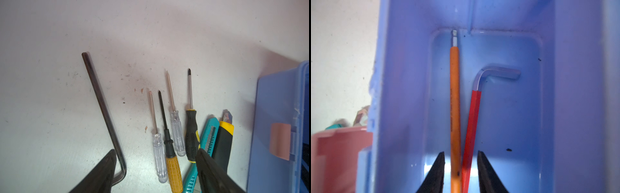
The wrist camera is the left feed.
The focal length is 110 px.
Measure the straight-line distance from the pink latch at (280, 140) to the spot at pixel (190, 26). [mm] 238 mm
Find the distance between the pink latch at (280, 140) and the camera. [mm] 163 mm
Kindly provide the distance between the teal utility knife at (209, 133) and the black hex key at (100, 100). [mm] 202 mm
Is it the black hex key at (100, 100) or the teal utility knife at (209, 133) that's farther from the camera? the teal utility knife
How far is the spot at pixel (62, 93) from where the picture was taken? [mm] 169 mm
